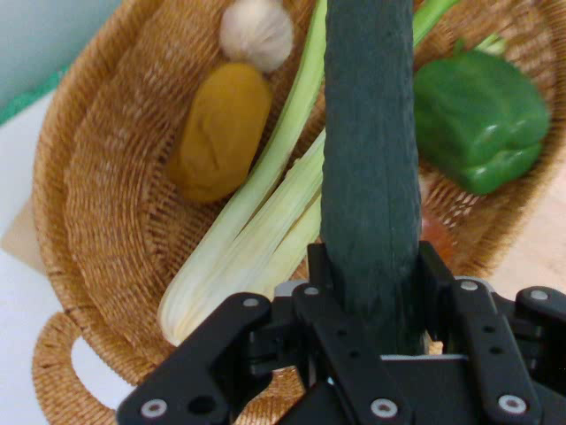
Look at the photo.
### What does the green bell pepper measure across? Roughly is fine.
approx. 4 inches

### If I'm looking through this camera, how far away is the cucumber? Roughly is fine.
approx. 7 inches

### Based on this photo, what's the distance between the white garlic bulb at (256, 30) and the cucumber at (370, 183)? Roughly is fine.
approx. 8 inches

